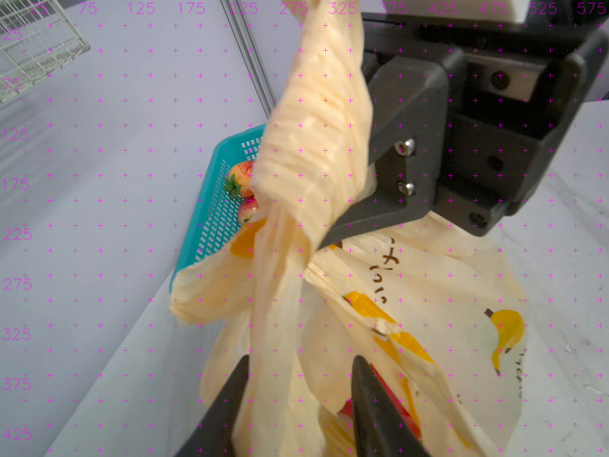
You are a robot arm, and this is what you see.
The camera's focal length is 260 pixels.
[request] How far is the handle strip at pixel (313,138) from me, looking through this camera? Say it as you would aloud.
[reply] two inches
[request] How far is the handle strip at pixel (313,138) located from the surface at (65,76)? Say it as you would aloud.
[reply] eighteen inches
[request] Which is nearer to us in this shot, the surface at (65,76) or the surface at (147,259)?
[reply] the surface at (65,76)
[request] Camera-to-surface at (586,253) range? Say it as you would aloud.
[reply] twelve inches
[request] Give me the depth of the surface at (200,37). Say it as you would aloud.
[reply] twenty-one inches
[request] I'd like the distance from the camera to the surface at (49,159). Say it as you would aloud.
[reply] thirteen inches
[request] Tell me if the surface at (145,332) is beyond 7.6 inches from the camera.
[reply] yes
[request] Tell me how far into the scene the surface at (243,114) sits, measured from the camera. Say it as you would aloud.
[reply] twenty-six inches
